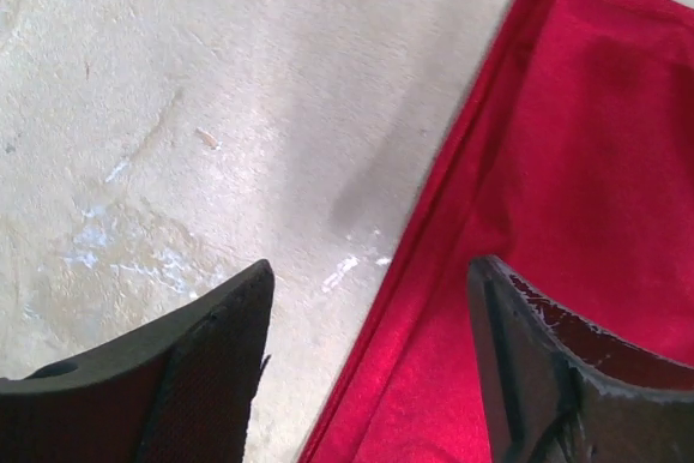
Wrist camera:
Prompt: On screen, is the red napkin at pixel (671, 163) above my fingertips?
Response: yes

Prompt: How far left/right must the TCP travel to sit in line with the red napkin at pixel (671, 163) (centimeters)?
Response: 9.0 cm to the right

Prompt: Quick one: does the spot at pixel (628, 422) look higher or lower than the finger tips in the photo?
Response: lower

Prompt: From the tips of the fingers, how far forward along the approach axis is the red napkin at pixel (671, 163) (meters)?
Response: 0.029 m

